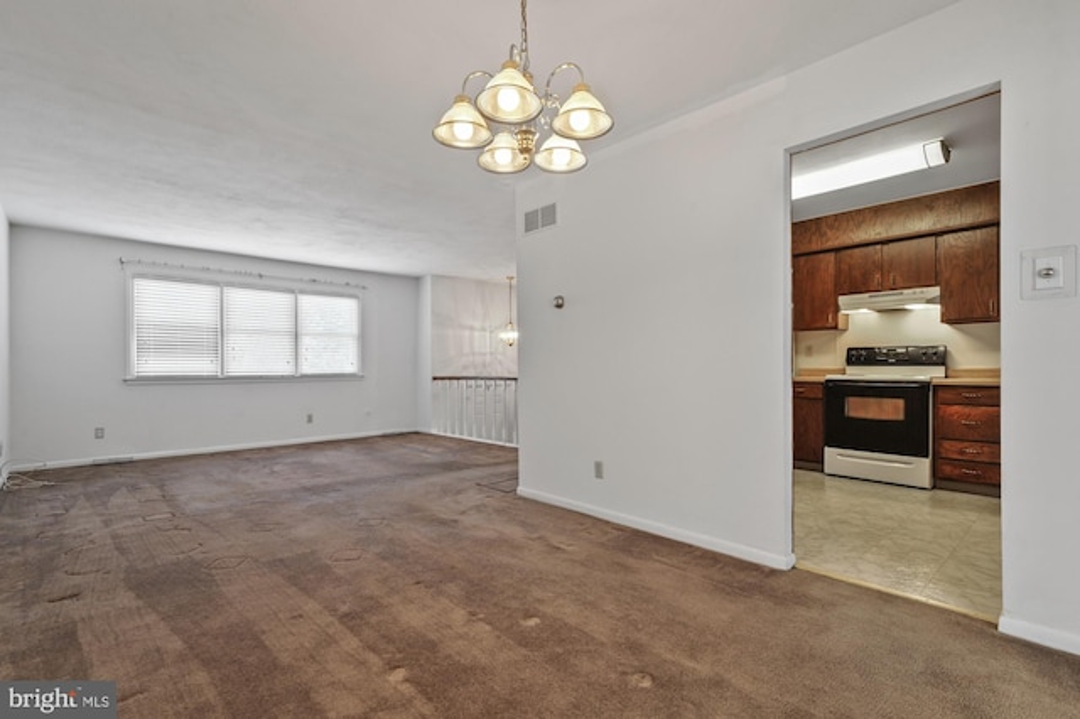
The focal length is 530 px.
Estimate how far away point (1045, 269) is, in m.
2.041
